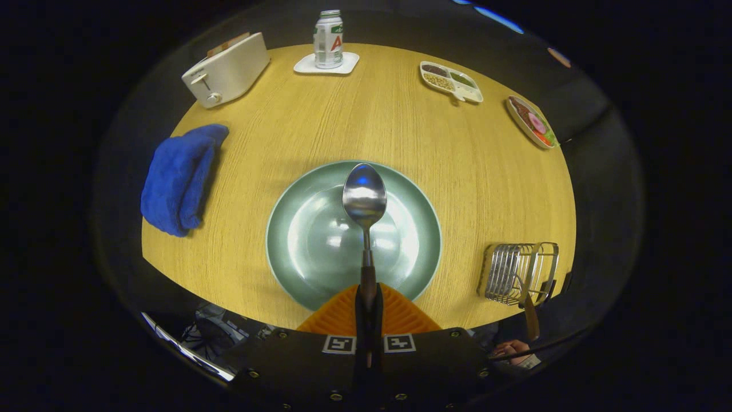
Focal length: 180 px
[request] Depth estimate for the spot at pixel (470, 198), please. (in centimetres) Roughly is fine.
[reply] It's about 26 centimetres away.
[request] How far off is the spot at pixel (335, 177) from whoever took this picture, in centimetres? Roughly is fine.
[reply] Around 21 centimetres.
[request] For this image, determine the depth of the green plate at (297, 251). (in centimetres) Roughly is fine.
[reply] The depth is 20 centimetres.
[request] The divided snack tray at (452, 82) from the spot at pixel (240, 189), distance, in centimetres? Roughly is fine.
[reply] Best guess: 51 centimetres.
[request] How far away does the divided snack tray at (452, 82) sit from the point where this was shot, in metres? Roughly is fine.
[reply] Somewhere near 0.31 metres.
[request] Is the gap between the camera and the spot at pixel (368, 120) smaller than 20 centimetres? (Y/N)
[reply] N
